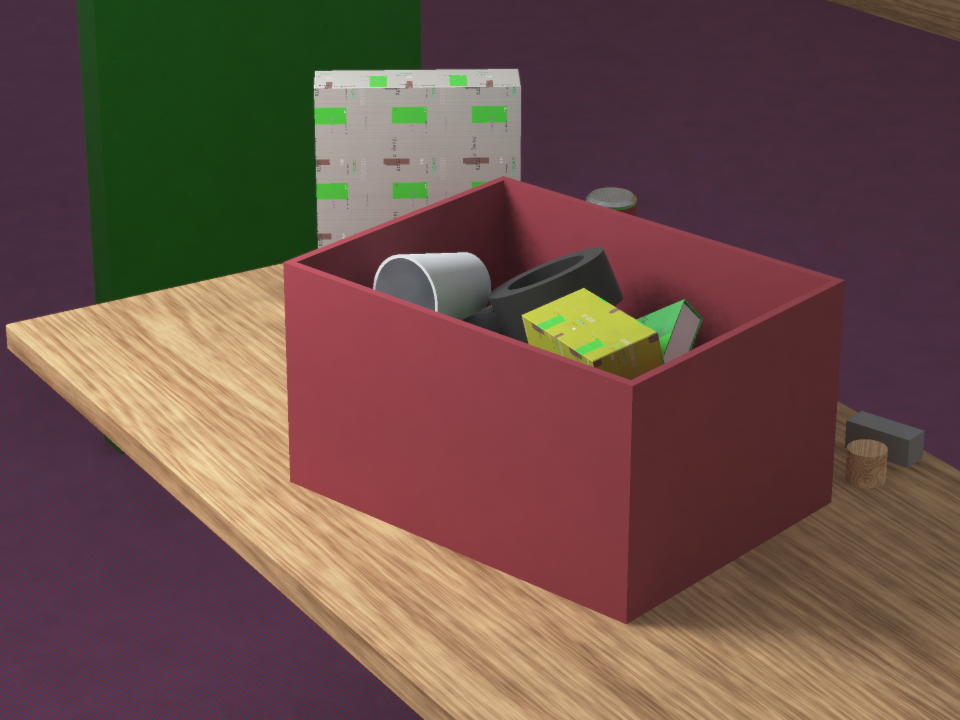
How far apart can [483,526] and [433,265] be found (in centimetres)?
24.9

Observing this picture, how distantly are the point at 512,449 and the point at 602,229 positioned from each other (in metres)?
0.333

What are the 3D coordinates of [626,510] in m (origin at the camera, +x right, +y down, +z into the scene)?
(0.121, 0.124, 2.208)

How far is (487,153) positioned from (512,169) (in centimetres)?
3.0

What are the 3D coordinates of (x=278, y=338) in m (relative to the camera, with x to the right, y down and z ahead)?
(-0.210, -0.022, 2.795)

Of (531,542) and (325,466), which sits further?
(325,466)

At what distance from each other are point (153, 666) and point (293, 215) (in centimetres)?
91.6

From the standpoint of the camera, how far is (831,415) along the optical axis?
2.412 m

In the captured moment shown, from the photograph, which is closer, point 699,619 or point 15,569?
point 699,619

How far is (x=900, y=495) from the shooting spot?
246.8cm

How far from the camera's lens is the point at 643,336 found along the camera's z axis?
2244 mm

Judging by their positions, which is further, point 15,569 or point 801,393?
point 15,569

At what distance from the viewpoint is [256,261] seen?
4.329 meters

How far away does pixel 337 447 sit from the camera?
7.976 ft

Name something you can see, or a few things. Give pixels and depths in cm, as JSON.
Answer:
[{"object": "cylinder", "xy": [866, 463], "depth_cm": 247.1}, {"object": "block", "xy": [889, 435], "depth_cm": 252.1}]

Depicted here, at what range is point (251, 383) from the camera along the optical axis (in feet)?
8.834

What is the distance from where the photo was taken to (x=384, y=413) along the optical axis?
7.787 feet

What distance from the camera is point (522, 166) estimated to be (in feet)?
18.257
